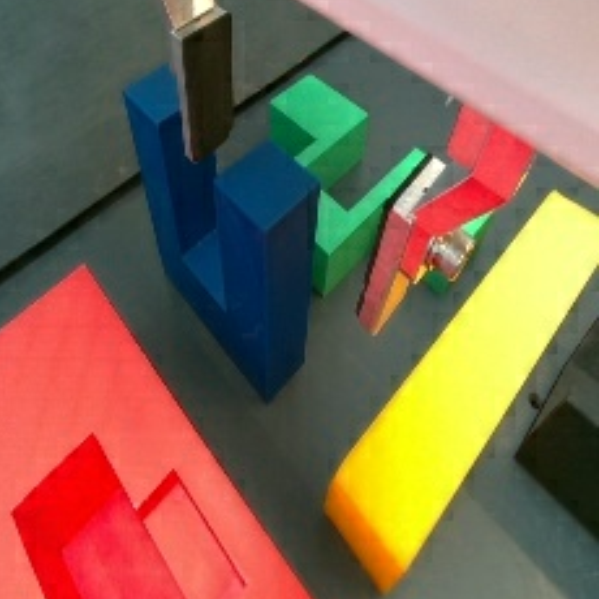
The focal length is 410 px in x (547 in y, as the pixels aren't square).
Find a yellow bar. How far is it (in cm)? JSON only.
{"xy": [394, 488], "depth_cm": 16.4}
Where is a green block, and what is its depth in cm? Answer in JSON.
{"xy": [319, 126], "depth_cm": 29.2}
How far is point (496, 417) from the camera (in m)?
0.177
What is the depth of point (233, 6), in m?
0.330
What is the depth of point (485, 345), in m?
0.194
